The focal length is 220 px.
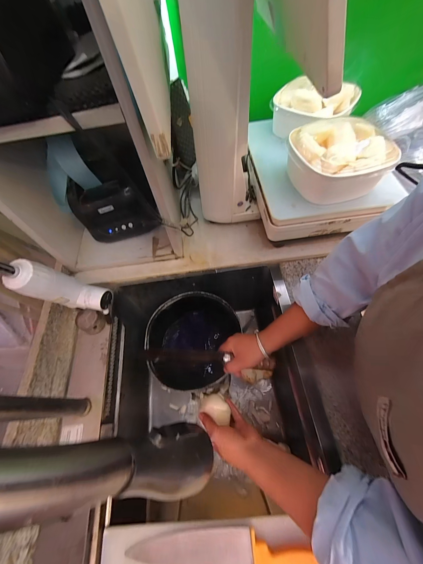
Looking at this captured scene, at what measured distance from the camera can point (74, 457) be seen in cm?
10.6

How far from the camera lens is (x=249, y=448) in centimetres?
32.6

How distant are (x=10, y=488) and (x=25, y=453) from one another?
0.040ft

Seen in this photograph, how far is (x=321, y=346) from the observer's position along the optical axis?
0.408 metres

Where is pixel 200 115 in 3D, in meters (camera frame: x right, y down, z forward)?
(-0.018, -0.259, 0.349)

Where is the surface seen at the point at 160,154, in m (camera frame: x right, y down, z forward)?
(-0.060, -0.151, 0.266)

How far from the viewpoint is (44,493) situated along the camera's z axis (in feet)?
0.289

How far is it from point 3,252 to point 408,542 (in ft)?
2.683

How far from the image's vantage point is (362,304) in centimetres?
32.8

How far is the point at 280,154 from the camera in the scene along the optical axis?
48.4 centimetres

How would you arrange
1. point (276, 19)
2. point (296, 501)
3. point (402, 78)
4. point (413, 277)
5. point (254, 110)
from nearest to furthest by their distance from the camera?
point (413, 277) → point (296, 501) → point (276, 19) → point (254, 110) → point (402, 78)

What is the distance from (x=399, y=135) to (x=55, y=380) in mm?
835

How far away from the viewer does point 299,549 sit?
0.292 metres

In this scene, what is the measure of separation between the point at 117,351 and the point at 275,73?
2.240 feet

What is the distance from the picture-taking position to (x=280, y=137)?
50.1cm

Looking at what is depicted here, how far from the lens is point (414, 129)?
454 millimetres

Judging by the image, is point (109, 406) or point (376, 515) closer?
point (376, 515)

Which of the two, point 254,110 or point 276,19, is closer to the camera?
point 276,19

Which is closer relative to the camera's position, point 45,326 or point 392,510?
point 392,510

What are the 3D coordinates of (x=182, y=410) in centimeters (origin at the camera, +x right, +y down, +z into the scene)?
(-7.4, 32.9, 57.2)

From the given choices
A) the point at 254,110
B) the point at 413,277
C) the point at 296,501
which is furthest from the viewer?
the point at 254,110

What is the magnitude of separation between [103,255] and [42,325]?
7.44 inches

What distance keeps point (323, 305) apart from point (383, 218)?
14.4 centimetres
